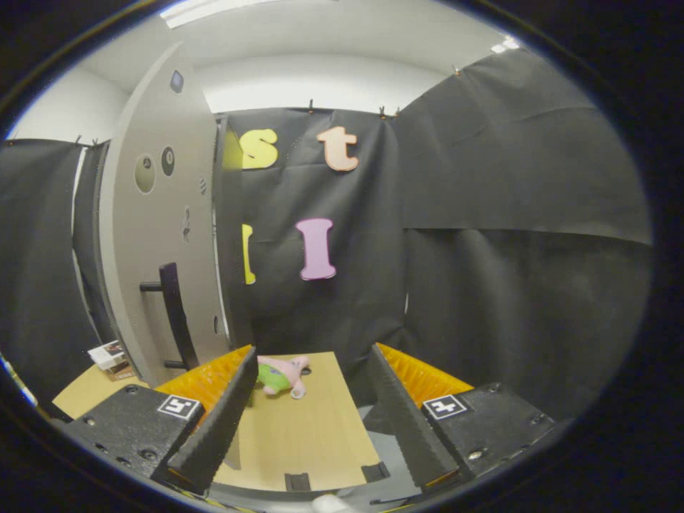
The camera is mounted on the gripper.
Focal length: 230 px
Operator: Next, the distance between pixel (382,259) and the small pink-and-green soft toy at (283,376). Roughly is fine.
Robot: Roughly 79 cm.
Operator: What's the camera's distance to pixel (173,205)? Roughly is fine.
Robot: Roughly 26 cm.
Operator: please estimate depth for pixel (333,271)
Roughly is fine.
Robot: Roughly 114 cm.
